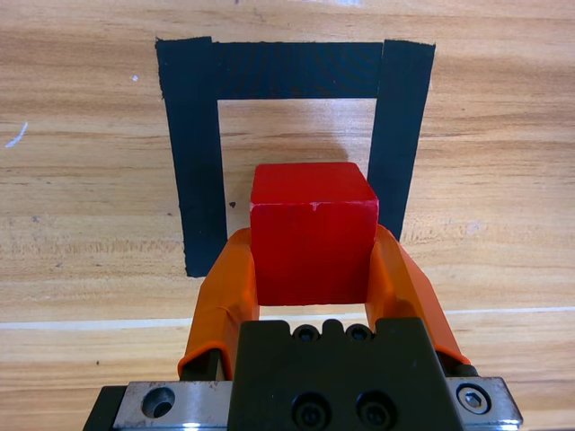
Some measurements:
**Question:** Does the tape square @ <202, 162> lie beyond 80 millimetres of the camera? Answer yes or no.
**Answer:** yes

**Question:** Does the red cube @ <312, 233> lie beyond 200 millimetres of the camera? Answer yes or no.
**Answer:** no

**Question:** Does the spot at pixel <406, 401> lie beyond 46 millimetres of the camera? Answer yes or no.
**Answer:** yes

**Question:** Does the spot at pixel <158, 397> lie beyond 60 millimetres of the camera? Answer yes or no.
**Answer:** yes

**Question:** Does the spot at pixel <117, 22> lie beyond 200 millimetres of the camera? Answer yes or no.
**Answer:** no

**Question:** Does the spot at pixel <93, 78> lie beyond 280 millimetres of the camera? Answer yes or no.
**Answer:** no

